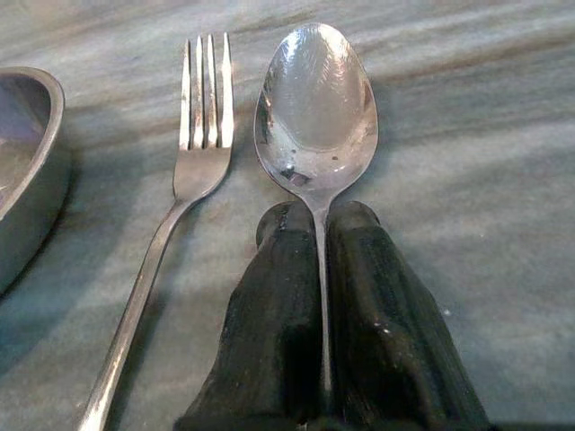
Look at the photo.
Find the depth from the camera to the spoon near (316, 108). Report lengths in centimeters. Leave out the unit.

12.4

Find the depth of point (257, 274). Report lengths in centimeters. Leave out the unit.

7.3

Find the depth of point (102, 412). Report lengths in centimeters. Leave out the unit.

8.4

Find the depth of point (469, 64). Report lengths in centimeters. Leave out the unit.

13.5

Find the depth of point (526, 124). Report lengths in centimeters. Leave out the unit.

11.2

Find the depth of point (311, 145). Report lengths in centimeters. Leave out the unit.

12.1

